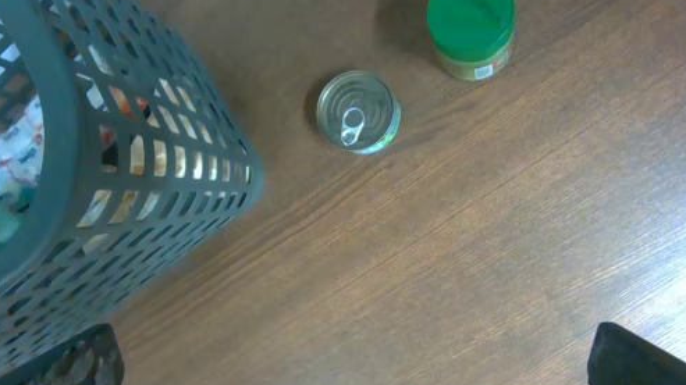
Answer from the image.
- Estimate the true distance between the jar at (472,21) and the surface at (579,41). (Unit: m) Digits only.
= 0.123
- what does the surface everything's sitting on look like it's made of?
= it looks like brown wood, or something with a wood-grain finish.
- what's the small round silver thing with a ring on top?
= it's a small can with a pull tab.
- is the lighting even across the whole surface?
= no, there's a bright glare on the right side and it's darker elsewhere.
